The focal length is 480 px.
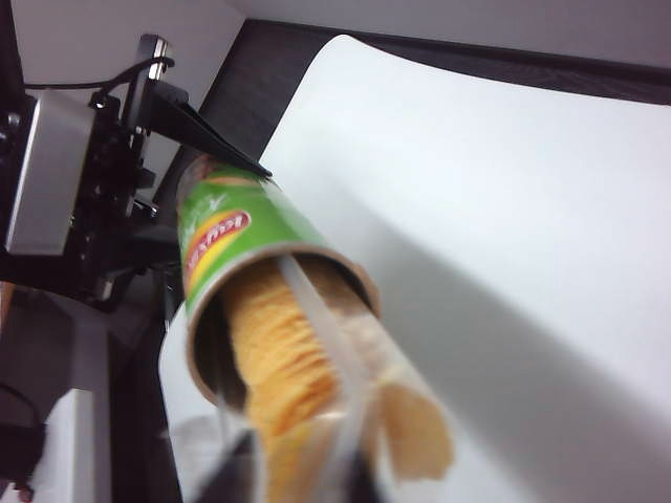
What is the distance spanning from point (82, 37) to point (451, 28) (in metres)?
2.37

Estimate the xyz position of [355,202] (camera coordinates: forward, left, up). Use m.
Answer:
(0.409, -0.012, 0.041)

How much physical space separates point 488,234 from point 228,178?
0.515 ft

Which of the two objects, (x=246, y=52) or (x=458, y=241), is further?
(x=246, y=52)

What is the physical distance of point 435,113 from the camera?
369 millimetres

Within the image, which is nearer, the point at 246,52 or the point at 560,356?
the point at 560,356

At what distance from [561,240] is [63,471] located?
0.56 metres

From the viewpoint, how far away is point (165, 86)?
29.0cm

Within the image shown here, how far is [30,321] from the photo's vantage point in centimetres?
243.4

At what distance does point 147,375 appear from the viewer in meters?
2.44

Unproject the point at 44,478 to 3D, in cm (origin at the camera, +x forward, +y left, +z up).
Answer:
(54.6, 34.1, -26.2)

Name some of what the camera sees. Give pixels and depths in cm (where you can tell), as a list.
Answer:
- chips (278, 367)
- tub (237, 235): 18.1 cm
- desk (525, 210): 27.5 cm
- container (363, 399)

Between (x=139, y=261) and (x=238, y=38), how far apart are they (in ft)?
11.58

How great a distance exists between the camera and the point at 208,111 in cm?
355.2

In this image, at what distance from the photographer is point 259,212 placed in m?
0.20

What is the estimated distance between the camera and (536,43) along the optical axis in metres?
1.12

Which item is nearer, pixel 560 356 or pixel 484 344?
pixel 560 356

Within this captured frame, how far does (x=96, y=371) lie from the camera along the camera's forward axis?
2458 mm
